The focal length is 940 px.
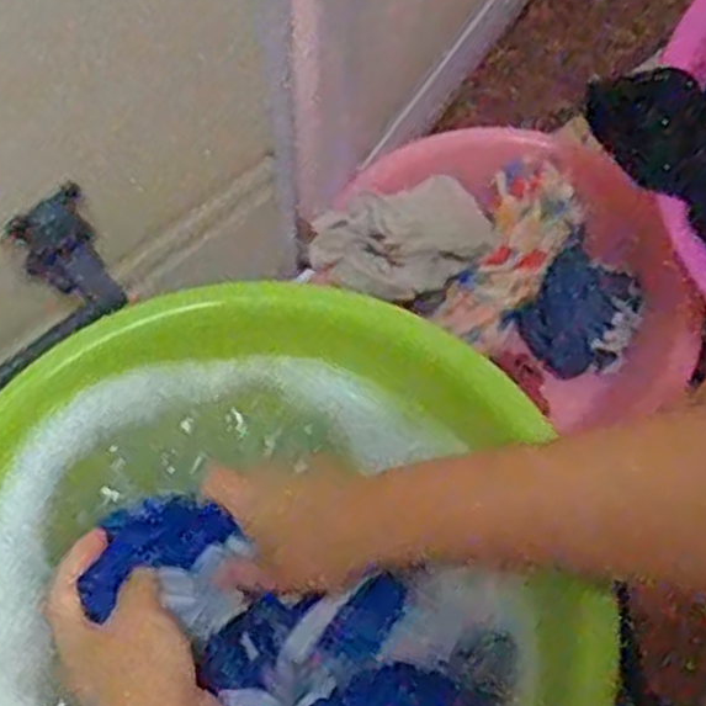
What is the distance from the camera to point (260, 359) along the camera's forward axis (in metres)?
0.546

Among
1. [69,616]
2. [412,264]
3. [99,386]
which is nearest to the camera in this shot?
[69,616]

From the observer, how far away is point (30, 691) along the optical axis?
1.456 ft

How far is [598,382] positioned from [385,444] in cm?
40.4

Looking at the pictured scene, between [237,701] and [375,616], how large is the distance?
81mm

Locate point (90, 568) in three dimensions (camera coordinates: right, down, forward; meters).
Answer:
(-0.140, 0.115, 0.493)

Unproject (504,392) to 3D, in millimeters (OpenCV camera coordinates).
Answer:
(81, 21, 504)

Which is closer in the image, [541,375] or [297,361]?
[297,361]

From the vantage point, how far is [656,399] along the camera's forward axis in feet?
2.903

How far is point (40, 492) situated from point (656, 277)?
0.601 m

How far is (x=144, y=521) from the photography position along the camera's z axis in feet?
1.699

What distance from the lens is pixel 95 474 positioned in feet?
1.689

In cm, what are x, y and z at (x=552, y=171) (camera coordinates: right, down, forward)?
(17.9, -16.2, 86.1)

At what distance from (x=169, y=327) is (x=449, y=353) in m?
0.157

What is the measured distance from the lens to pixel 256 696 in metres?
0.459

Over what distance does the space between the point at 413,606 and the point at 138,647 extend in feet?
0.453

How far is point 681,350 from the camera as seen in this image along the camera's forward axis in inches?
34.66

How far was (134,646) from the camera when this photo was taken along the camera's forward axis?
450 millimetres

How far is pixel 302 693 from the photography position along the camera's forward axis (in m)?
0.459

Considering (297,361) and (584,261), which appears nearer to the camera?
(297,361)

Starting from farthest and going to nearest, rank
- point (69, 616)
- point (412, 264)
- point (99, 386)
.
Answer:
point (412, 264)
point (99, 386)
point (69, 616)

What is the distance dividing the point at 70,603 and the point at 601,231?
1.950 ft

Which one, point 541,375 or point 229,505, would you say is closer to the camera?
point 229,505
